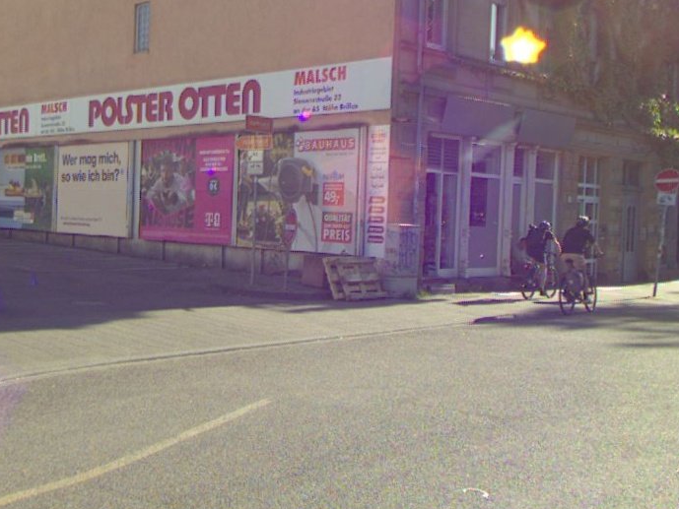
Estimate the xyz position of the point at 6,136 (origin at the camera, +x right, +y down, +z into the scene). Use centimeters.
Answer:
(-1081, -373, 3065)

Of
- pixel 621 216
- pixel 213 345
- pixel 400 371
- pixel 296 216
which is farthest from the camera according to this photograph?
pixel 621 216

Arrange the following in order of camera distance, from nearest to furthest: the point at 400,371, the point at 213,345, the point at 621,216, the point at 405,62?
the point at 400,371, the point at 213,345, the point at 405,62, the point at 621,216

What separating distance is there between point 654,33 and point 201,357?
23119 mm

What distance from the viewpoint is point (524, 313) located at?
18.5 metres

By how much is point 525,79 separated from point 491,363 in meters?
13.9

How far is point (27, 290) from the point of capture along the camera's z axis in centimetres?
1613

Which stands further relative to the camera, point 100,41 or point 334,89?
point 100,41

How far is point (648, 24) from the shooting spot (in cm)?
2962

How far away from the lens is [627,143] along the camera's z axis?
2912 centimetres

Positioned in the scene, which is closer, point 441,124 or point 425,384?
point 425,384

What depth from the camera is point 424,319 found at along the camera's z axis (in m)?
16.4

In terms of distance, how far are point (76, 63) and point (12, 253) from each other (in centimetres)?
689

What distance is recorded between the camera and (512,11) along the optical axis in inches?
947

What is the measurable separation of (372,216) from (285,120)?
3250 millimetres

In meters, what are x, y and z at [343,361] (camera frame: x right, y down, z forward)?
(0.00, 1.16, 11.42)

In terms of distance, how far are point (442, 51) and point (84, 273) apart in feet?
28.5

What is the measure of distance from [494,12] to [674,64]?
1057 cm

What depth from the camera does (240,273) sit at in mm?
21765

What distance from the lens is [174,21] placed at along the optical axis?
24689 millimetres

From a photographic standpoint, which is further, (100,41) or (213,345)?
(100,41)

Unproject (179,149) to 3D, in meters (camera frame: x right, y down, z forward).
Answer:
(-3.96, -2.55, 24.29)

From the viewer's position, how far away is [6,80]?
3056 centimetres
